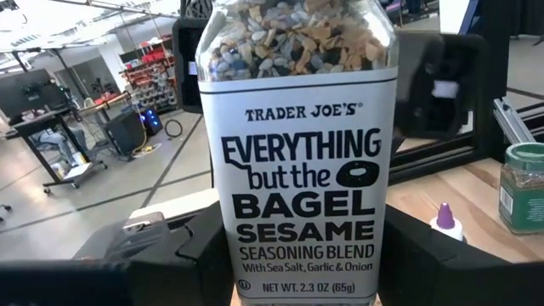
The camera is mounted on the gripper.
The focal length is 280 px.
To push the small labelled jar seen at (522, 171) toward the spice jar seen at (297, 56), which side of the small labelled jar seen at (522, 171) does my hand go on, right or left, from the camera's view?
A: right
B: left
A: right
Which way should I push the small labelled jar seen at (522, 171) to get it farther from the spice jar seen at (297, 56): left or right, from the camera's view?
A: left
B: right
B: right
